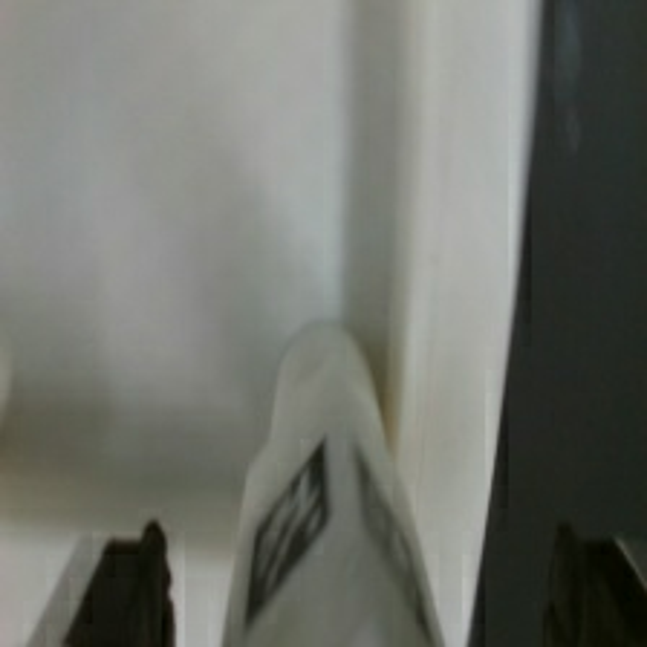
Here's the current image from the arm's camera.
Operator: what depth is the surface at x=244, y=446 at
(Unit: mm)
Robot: About 154 mm from the camera.
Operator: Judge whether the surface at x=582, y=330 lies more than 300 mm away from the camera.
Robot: no
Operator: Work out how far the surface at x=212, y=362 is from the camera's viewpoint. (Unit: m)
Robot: 0.150 m, roughly.
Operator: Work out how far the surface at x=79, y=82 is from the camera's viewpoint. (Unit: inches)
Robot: 5.3 in.
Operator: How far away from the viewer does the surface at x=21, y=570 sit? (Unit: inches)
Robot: Its depth is about 6.3 in.
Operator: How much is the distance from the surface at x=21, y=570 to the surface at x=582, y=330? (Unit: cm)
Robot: Looks like 20.0 cm.
